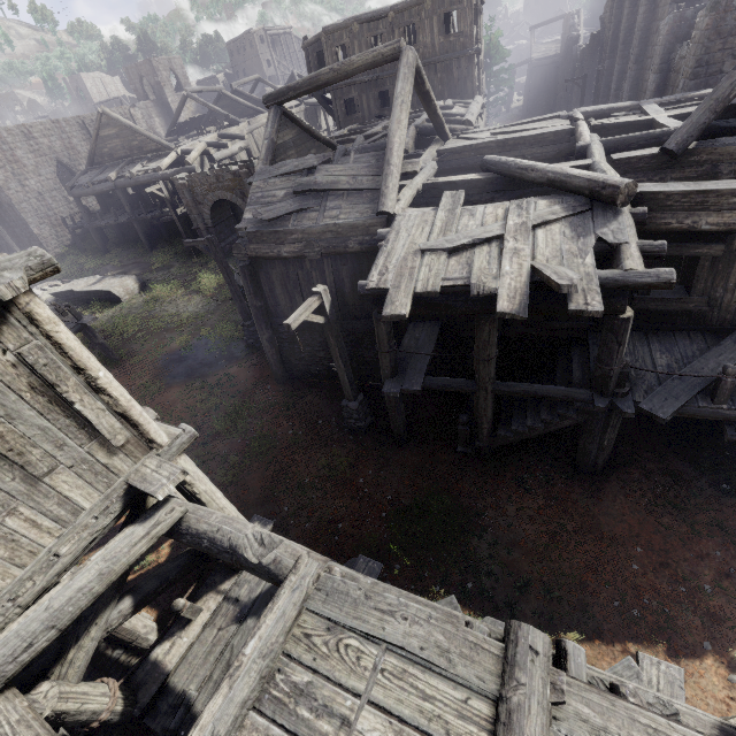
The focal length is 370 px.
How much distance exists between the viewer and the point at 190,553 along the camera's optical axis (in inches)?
240

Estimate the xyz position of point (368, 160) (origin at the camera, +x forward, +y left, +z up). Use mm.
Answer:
(10008, -16, 5645)

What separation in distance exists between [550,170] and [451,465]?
7.32 meters

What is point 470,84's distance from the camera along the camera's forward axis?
2247cm

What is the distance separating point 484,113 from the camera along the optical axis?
26.9 metres

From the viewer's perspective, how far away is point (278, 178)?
10.9m

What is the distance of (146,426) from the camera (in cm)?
504

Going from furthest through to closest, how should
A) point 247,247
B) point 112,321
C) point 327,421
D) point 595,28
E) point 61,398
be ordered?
point 595,28, point 112,321, point 327,421, point 247,247, point 61,398

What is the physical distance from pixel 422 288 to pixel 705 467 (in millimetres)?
7855

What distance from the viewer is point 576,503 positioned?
8.43m

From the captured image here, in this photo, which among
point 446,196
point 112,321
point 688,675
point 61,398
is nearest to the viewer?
point 61,398

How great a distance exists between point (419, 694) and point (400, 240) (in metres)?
7.47

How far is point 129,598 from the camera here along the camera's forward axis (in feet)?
17.3

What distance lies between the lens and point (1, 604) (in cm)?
387

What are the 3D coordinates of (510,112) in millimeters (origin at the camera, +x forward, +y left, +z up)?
(47531, -18344, 33049)

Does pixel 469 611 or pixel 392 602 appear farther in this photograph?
pixel 469 611

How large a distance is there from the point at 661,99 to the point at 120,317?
2434 cm

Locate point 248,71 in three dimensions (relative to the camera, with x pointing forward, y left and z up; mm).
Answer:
(59281, 19174, 47703)

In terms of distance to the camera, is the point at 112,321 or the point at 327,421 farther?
the point at 112,321

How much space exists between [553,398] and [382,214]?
5807 millimetres

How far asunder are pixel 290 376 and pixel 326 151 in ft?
30.9

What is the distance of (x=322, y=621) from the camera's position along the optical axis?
3662mm

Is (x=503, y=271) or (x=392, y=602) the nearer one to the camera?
(x=392, y=602)
